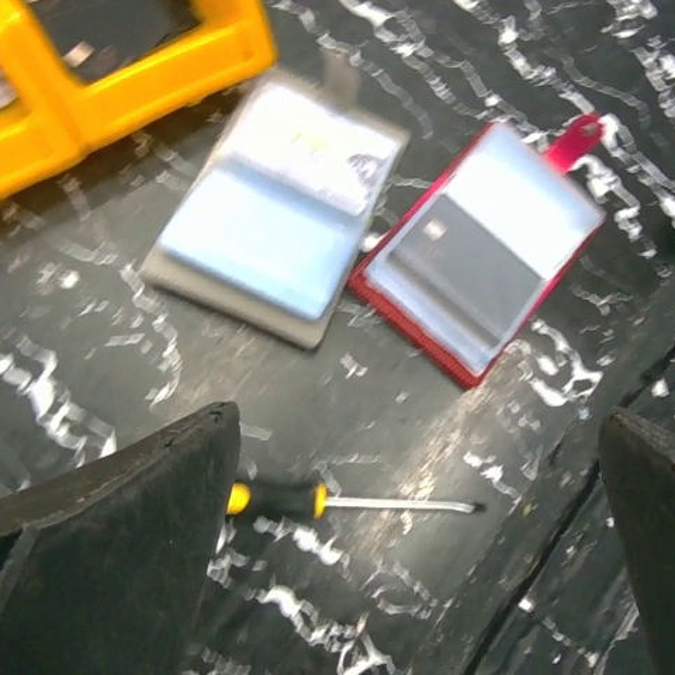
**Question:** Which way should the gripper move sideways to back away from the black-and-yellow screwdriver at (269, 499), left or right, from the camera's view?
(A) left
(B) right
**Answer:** B

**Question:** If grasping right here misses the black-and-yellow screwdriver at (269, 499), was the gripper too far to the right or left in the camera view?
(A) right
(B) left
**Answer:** A

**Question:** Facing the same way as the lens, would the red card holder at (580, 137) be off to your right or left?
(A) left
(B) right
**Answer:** B

